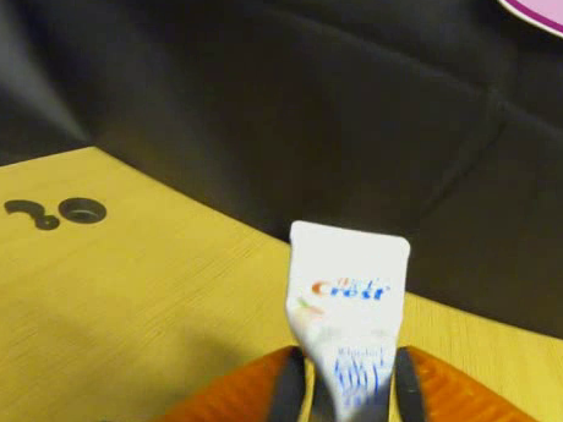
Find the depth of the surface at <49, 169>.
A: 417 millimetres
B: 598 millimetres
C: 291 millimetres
A: 417 millimetres
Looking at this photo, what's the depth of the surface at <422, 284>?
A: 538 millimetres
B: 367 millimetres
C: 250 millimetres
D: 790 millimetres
B: 367 millimetres
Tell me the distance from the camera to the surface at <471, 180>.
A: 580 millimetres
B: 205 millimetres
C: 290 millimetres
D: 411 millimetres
C: 290 millimetres
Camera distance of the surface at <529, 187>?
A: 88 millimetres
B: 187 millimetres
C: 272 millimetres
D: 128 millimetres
C: 272 millimetres
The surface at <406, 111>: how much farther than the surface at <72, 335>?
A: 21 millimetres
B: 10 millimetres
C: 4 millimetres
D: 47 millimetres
D: 47 millimetres
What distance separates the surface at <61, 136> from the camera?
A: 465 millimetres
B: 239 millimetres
A: 465 millimetres
